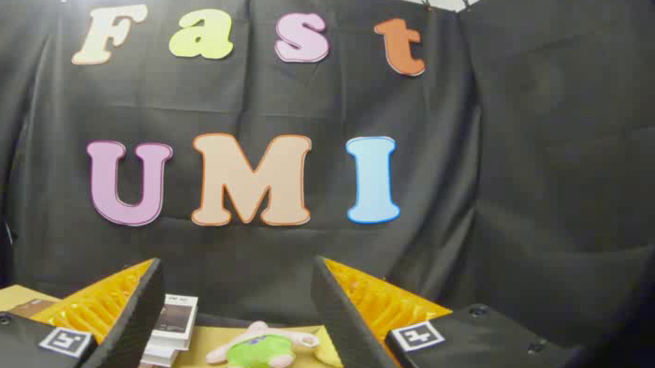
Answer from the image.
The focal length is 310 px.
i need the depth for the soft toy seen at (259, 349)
0.511 meters

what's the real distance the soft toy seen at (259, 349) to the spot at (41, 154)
1.048 meters

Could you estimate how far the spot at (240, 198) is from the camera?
0.924 meters

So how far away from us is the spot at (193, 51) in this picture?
0.956 meters

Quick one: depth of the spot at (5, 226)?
0.628 meters

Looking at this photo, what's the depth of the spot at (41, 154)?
0.750 meters

